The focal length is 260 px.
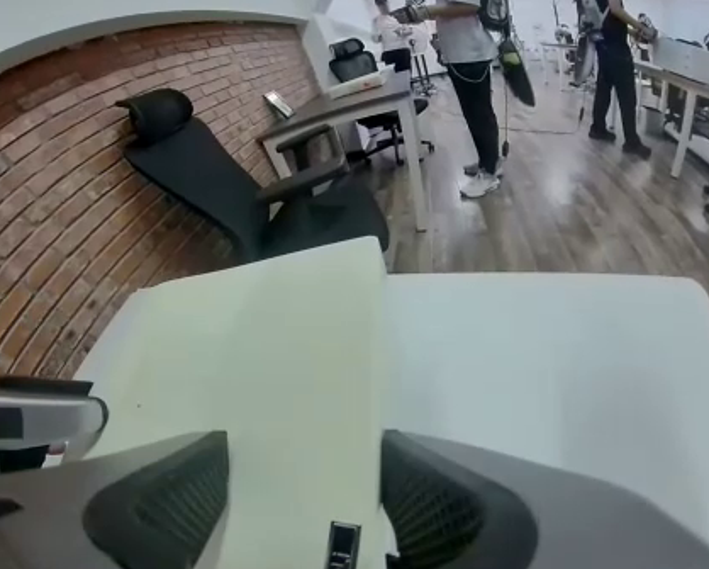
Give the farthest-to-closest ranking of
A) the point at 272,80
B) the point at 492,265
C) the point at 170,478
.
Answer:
the point at 272,80, the point at 492,265, the point at 170,478

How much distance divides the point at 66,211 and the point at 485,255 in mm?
1678

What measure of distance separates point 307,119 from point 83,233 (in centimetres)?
107.1

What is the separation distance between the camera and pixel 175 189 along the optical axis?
0.593 m

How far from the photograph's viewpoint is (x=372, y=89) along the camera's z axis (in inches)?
50.38

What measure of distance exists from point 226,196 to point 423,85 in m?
4.933

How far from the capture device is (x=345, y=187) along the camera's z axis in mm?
1100

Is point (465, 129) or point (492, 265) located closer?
point (492, 265)

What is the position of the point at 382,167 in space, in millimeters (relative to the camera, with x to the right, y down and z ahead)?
(279, -1071, 2314)

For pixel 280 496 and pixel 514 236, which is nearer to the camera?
pixel 280 496

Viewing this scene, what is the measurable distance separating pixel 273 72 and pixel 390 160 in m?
1.302

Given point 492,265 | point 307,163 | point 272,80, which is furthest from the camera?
point 272,80

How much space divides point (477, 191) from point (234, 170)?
1.456 metres

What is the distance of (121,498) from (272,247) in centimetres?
95.4

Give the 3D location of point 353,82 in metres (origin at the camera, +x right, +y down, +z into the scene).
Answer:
(0.043, -1.183, 1.332)

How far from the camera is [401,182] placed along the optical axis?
2025 millimetres

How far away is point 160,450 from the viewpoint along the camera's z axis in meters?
0.062

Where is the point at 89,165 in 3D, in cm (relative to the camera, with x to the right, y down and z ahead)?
(-74.3, -37.9, 47.2)

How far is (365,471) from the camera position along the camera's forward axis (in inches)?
3.57

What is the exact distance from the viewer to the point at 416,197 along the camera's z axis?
141.2 centimetres

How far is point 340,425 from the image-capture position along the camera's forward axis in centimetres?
10.0

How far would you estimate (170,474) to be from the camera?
0.176 feet

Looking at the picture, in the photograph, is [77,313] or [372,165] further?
[372,165]
